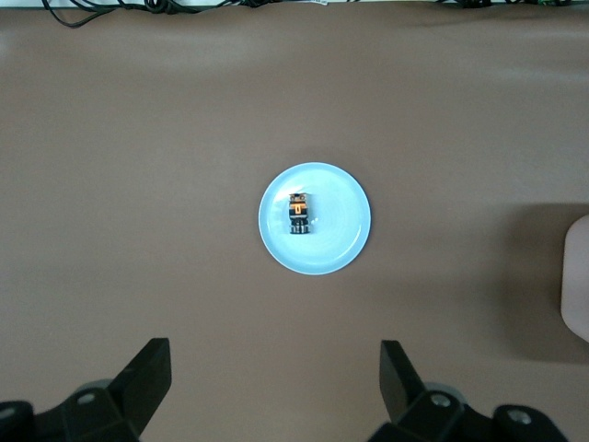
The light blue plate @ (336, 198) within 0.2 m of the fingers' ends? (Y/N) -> N
